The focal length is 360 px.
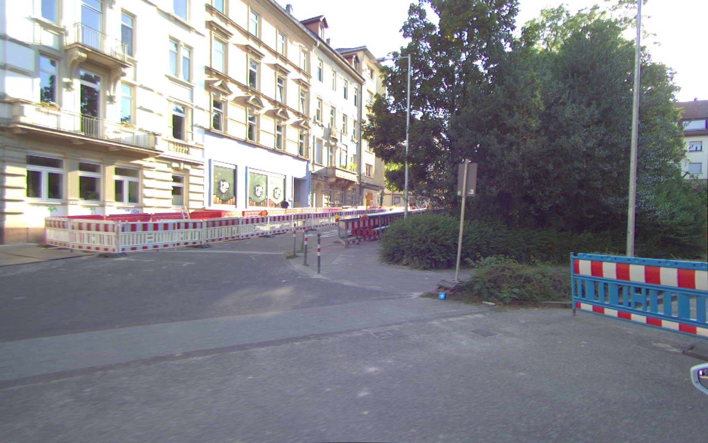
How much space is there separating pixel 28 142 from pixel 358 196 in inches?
1242

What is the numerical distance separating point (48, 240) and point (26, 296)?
8.69 metres

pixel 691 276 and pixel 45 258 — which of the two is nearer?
pixel 691 276

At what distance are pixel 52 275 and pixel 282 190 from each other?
71.2 ft

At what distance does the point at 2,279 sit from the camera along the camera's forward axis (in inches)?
305

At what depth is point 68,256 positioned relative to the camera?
1133 cm

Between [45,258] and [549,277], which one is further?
[45,258]

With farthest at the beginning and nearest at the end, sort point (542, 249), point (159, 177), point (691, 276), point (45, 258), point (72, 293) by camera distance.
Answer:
point (159, 177) > point (542, 249) > point (45, 258) > point (72, 293) > point (691, 276)

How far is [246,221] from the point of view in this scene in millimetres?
17267

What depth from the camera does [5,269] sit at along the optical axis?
8.96m

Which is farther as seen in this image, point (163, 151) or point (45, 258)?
point (163, 151)

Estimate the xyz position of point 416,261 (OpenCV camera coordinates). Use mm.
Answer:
(1802, 1095, 10933)

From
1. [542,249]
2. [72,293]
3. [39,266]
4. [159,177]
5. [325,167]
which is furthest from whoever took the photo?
[325,167]

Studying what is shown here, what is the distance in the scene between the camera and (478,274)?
292 inches

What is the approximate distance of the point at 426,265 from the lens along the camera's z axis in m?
10.9

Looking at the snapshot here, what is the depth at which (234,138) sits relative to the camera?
24.5 metres

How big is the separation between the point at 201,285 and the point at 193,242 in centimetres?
760

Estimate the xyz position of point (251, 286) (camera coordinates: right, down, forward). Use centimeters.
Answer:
(-220, 125, 758)

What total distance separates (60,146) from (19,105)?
205 cm

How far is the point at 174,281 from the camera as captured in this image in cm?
775

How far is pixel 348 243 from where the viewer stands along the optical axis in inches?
586

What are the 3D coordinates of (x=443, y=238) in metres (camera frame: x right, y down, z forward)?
(2.71, 0.43, 11.31)

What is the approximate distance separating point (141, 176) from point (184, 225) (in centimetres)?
670
